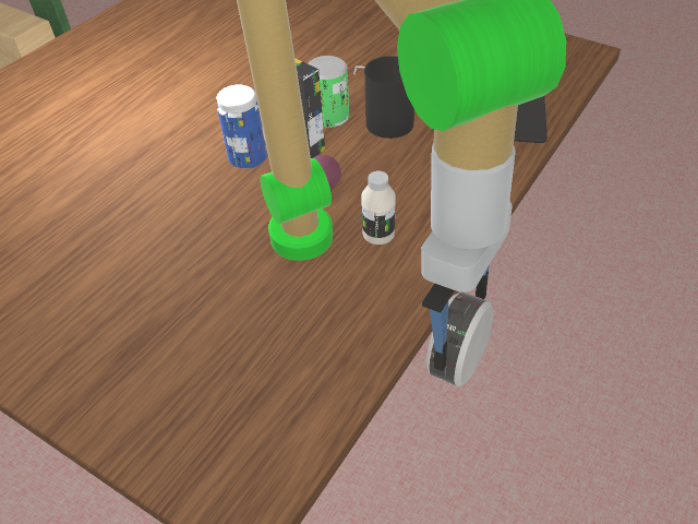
Depth reading at the surface at (663, 490)?
[a] 0.539 meters
[b] 0.760 meters
[c] 1.071 meters
[d] 1.509 meters
[d] 1.509 meters
How far does the camera sit from the can at pixel (333, 90)?
[a] 1.209 meters
[b] 2.558 meters
[a] 1.209 meters
Which object lies further away from the lens, the surface at (305, 201) or the mug at pixel (386, 99)?
[a] the surface at (305, 201)
[b] the mug at pixel (386, 99)
[b] the mug at pixel (386, 99)
Tell me whether the bottle at pixel (378, 210) is closer to the camera than the surface at (335, 96).
[a] No
[b] Yes
[b] Yes
How distant is the bottle at pixel (378, 210) from the can at pixel (333, 90)?
[a] 0.660 meters
[b] 0.310 meters
[b] 0.310 meters
does the camera sit more than 2 meters from the surface at (375, 215)
[a] Yes
[b] No
[b] No
